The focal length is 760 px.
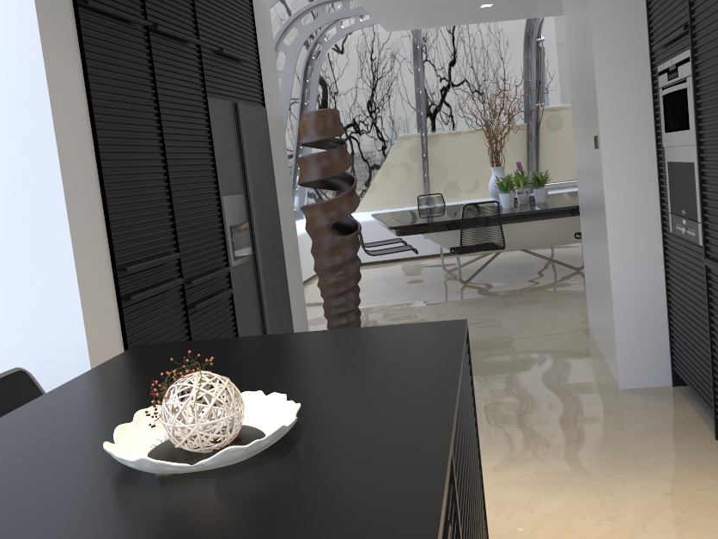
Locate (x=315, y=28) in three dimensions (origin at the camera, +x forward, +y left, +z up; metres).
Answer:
(8.57, 0.49, 2.72)

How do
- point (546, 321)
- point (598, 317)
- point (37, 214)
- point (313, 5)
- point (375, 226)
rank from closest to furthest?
point (37, 214)
point (598, 317)
point (546, 321)
point (313, 5)
point (375, 226)

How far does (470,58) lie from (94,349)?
842 cm

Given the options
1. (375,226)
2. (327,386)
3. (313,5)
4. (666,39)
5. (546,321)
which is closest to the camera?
(327,386)

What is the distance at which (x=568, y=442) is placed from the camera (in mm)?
3416

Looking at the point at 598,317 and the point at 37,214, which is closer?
the point at 37,214

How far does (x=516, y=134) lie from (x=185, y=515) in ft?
33.5

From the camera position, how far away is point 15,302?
115 inches

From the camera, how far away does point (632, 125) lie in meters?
3.85

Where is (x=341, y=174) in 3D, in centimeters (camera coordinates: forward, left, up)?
(639, 15, 80)

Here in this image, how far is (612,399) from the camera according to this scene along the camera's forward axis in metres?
3.92

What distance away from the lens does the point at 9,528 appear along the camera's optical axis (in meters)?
1.11

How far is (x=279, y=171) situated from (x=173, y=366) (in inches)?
139

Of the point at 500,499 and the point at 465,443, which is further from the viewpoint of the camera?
the point at 500,499

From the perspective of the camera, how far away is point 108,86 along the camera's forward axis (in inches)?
125

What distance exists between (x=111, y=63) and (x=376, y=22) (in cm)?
630

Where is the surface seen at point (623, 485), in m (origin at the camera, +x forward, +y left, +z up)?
(2.92, -1.02, -0.83)

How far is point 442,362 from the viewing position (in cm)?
173

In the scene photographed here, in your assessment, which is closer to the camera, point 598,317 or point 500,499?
point 500,499

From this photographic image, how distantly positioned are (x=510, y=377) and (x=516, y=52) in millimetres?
6966

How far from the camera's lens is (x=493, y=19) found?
8.81 meters

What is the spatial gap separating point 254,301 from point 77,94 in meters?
1.96

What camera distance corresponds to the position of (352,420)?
1.40 m
